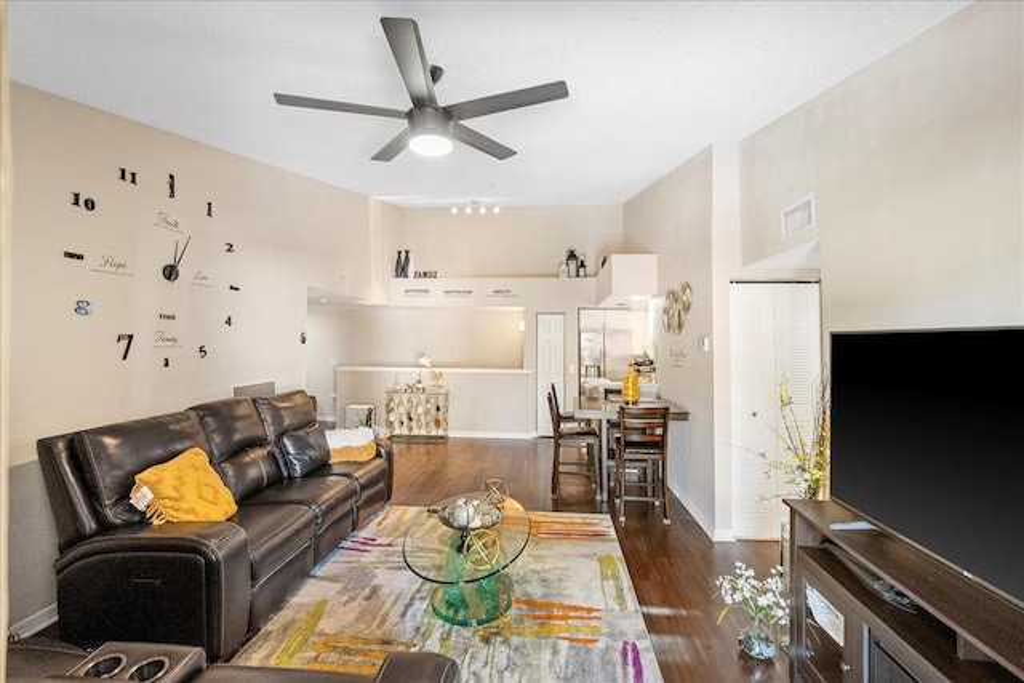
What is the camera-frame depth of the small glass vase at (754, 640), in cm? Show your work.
Opposite edges: (757, 619), (757, 660)
True size across the line of sight: about 21.0 cm
Size in pixels = 660 - 619 = 41 px
Focal length: about 430 px
Distance = focal length * true size / size in pixels = 430 * 21.0 / 41 = 220.2 cm
